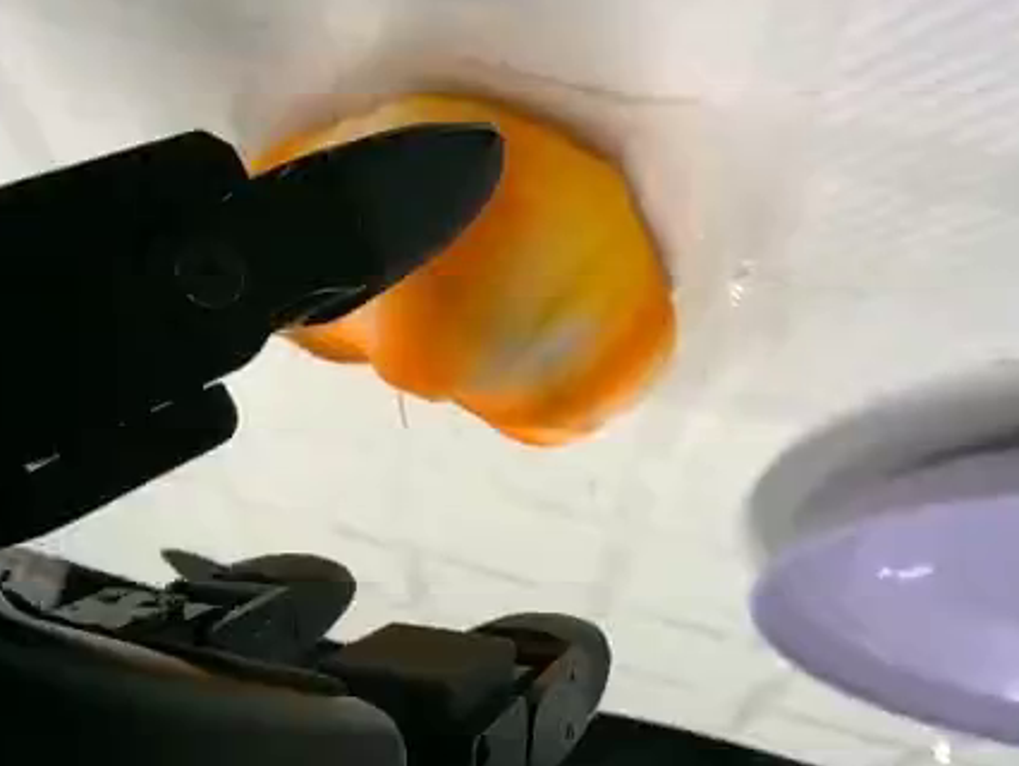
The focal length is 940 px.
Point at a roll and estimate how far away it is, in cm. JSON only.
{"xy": [544, 290], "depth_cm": 17.9}
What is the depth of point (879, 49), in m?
0.15
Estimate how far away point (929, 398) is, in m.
0.22
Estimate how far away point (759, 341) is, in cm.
21.8
